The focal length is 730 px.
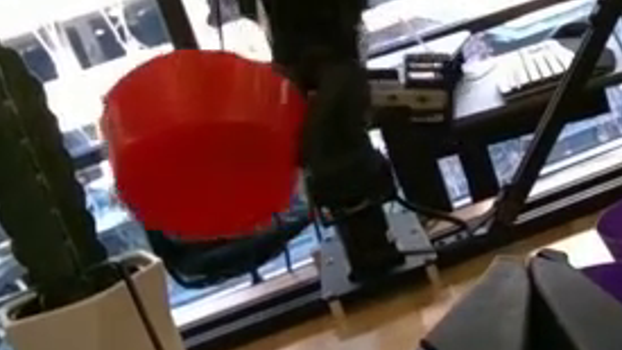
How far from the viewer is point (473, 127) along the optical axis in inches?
45.45

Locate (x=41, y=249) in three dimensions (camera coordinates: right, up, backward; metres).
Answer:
(-0.211, -0.060, -0.647)

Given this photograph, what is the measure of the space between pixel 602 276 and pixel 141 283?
0.373 meters

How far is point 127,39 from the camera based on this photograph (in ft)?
10.404

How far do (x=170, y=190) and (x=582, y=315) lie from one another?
0.371 metres

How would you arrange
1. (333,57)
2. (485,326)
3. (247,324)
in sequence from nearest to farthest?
(485,326) < (333,57) < (247,324)

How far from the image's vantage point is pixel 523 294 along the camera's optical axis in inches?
3.32

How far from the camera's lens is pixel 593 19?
29.43 inches

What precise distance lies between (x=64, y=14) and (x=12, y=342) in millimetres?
2715

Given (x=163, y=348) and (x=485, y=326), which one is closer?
(x=485, y=326)

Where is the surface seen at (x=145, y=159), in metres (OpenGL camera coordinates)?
(-0.086, 0.009, -0.423)

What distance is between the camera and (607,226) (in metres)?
0.633

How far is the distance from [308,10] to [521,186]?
1.246 ft

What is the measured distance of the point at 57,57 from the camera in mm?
3187

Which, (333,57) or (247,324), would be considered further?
(247,324)

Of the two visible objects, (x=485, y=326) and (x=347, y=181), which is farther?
(x=347, y=181)

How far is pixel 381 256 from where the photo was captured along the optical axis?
30.58 inches

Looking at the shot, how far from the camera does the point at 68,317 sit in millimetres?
614

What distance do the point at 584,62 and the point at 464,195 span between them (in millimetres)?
487

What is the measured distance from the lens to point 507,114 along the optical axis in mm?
1126

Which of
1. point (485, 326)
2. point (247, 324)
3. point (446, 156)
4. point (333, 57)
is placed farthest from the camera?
point (446, 156)

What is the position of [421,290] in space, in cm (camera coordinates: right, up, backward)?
(11.6, -11.9, -75.5)

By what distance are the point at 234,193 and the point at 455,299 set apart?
1.101ft
